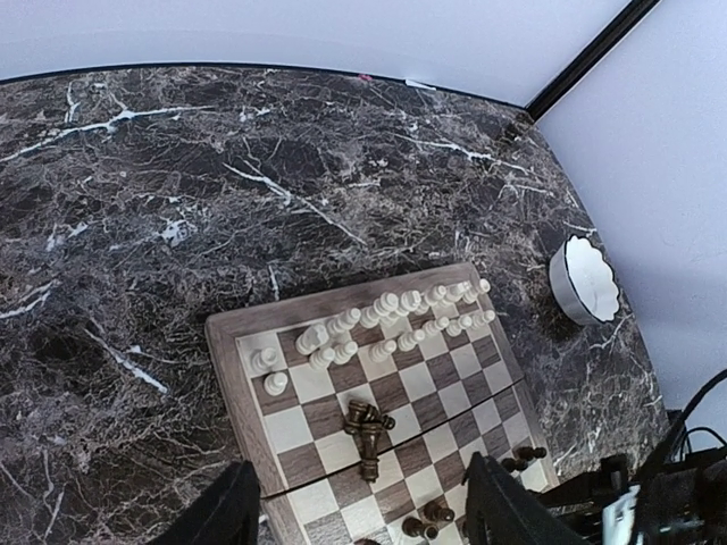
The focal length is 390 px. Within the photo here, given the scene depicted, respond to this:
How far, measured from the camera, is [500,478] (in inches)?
2.93

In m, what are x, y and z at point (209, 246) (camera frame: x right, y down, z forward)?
(-0.130, -0.024, 0.335)

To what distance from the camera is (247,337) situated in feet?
0.954

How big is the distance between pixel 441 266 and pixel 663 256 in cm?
53.6

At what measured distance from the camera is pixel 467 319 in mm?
350

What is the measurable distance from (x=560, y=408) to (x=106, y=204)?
55.2cm

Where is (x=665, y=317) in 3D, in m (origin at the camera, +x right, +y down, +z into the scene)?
(0.608, 0.084, 0.591)

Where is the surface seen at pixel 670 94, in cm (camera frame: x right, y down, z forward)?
(60.0, -34.0, 51.3)

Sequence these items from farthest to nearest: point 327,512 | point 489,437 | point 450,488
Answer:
point 489,437
point 450,488
point 327,512

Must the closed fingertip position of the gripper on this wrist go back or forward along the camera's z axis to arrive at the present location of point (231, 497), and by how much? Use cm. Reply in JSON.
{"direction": "back", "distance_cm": 2.2}

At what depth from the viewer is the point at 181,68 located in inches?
16.09

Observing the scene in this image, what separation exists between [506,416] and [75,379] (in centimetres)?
39.0

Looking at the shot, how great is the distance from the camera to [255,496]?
72 mm

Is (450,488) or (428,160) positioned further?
(428,160)

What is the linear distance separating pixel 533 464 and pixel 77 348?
1.437 ft

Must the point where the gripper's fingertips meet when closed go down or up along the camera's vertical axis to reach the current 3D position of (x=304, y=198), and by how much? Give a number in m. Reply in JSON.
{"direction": "up", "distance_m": 0.133}

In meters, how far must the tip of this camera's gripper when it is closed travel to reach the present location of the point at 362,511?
0.216

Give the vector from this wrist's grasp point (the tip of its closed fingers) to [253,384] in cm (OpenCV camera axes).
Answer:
(-7.7, 2.8, 18.5)

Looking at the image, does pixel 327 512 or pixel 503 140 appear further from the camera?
pixel 503 140

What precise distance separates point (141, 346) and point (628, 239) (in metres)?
0.823

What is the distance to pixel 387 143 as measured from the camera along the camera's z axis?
49.0 centimetres

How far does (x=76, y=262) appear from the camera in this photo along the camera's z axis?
0.277 metres

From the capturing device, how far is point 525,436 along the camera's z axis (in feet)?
1.159

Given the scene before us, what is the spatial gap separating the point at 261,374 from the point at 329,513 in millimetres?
120

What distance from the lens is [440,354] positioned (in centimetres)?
35.3

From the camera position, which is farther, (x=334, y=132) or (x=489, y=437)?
(x=334, y=132)

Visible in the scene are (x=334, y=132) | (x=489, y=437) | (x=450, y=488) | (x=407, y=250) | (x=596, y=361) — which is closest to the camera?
(x=450, y=488)
